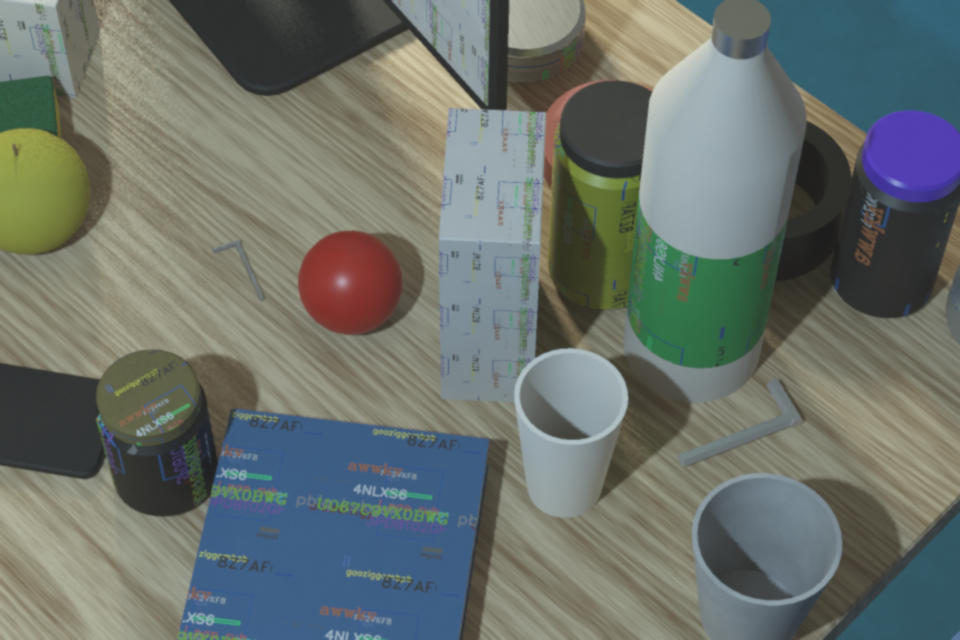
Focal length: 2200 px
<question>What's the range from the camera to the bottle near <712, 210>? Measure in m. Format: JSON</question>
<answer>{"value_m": 1.23}</answer>
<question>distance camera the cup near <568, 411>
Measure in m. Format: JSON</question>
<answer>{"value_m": 1.33}</answer>
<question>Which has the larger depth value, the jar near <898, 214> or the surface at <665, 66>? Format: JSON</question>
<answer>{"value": "surface at <665, 66>"}</answer>
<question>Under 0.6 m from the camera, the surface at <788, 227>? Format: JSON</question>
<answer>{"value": false}</answer>
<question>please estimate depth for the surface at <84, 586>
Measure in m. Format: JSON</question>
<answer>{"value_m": 1.32}</answer>
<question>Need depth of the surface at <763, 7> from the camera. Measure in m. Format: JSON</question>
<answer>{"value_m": 1.16}</answer>
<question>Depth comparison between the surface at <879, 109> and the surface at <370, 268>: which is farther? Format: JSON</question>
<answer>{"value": "surface at <879, 109>"}</answer>
